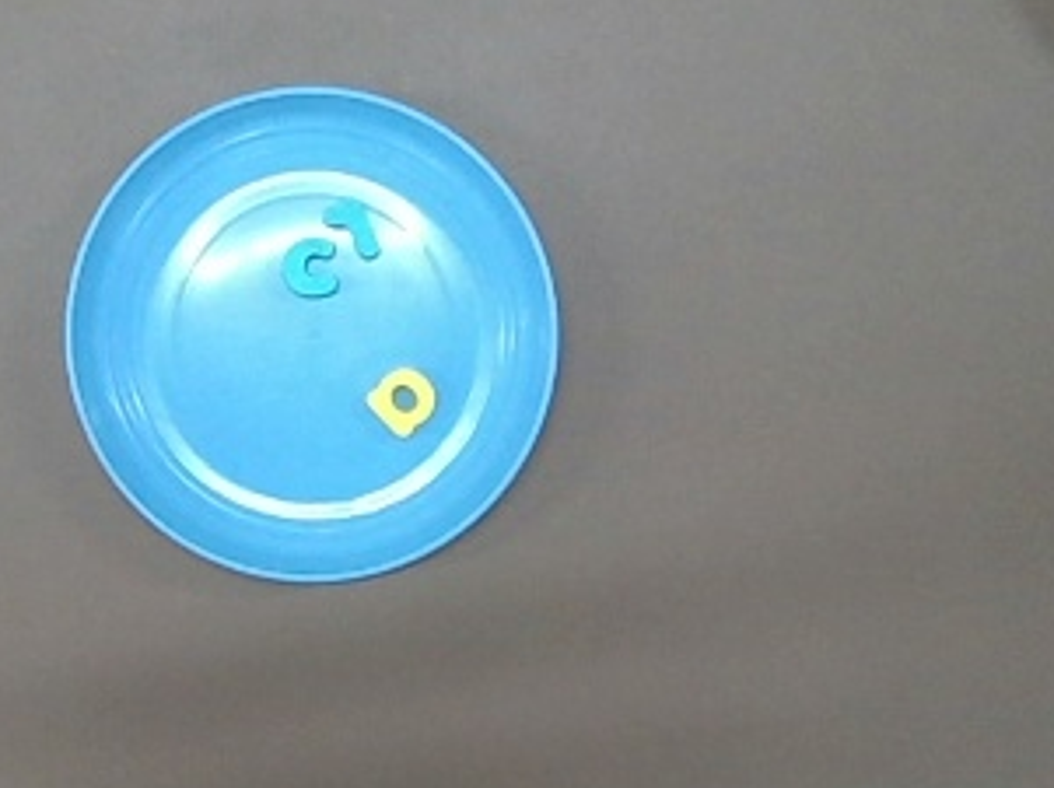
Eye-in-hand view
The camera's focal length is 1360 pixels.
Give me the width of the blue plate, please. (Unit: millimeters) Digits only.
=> 198
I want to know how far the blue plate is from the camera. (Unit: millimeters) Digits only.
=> 564
